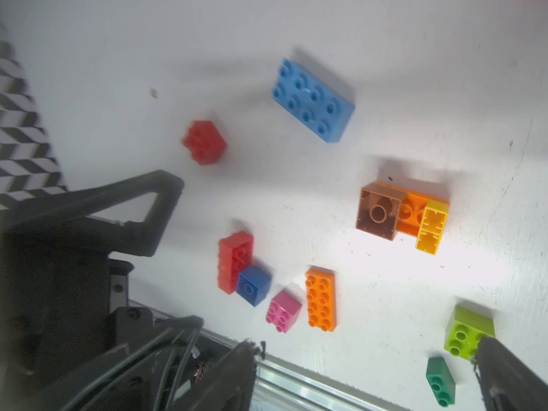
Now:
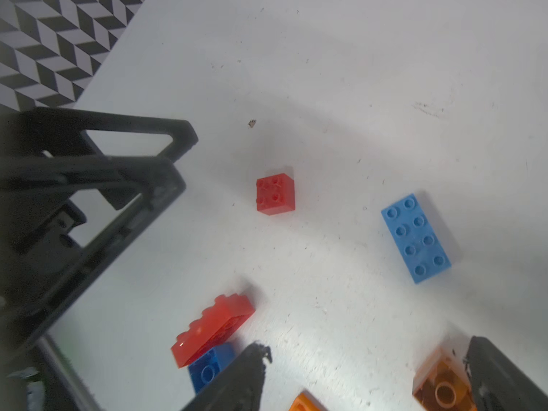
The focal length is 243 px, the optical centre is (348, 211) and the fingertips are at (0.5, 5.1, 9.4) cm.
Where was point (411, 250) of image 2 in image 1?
[307, 115]
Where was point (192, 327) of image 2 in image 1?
[219, 268]
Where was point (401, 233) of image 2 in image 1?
[293, 105]
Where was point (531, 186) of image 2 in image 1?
out of view
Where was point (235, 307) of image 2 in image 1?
[234, 241]
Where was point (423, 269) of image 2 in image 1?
[323, 126]
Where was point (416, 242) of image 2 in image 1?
[308, 104]
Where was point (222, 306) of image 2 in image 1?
[225, 246]
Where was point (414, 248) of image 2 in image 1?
[308, 111]
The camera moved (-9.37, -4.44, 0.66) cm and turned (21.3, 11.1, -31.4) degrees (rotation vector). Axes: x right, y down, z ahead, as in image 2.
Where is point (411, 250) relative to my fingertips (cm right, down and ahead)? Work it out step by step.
Match in image 1: (307, 115)
Lens distortion: small
With the camera's turn undone = (307, 115) rotated by (-21.3, -11.1, 31.4) degrees = (295, 185)
Disparity in x = 295 − 411 = -116 px
Pixels from centre = 295 − 348 = -53 px
Depth = (focal length × move right − pixels from centre × move ahead) / disparity = (243 × (-9.37) − (-53) × 0.66) / (-116) = (-2276.91 − (-34.98)) / (-116) = -2241.93 / (-116) = 19.3 cm
Right of the camera ≈ 4.9 cm
Down from the camera ≈ 2.9 cm
Offset = (right, down, depth) − fingertips = (4.9, 2.9, 19.3) − (0.5, 5.1, 9.4) = (4.4, -2.2, 9.9) cm
Would closing now pinch that exact spot? no
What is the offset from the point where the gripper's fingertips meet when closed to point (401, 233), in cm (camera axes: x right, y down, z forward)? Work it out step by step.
Match in image 1: (293, 105)
Lens distortion: small
With the camera's turn undone = (293, 105) rotated by (-21.3, -11.1, 31.4) degrees = (289, 171)
Disparity in x = 289 − 401 = -112 px
Pixels from centre = 289 − 348 = -59 px
Depth = (focal length × move right − pixels from centre × move ahead) / disparity = (243 × (-9.37) − (-59) × 0.66) / (-112) = (-2276.91 − (-38.94)) / (-112) = -2237.97 / (-112) = 20.0 cm
Right of the camera = (x − centre x) × depth / focal length = (401 − 348) × 20.0 / 243 = 4.4 cm
Down from the camera = (y − centre y) × depth / focal length = (233 − 211) × 20.0 / 243 = 1.8 cm
Offset = (right, down, depth) − fingertips = (4.4, 1.8, 20.0) − (0.5, 5.1, 9.4) = (3.9, -3.3, 10.6) cm
Would closing now pinch that exact spot? no
